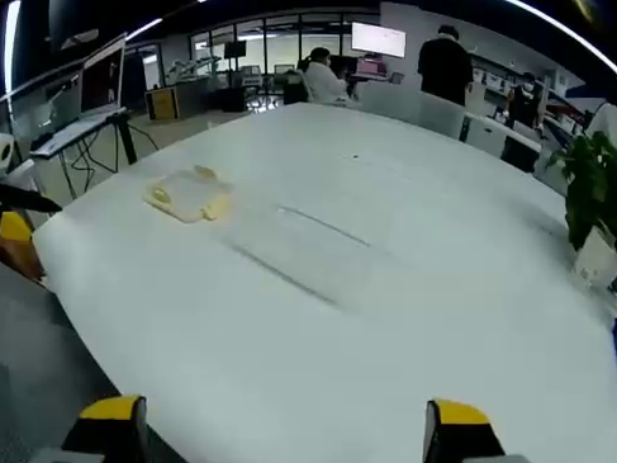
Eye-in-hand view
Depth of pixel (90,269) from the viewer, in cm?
approx. 28.0 cm
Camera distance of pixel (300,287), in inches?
approx. 10.9 in
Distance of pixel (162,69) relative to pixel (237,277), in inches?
approx. 212.3 in
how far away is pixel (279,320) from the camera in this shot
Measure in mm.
approx. 241 mm
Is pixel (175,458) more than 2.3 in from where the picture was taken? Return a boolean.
true
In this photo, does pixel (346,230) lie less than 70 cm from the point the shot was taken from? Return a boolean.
true
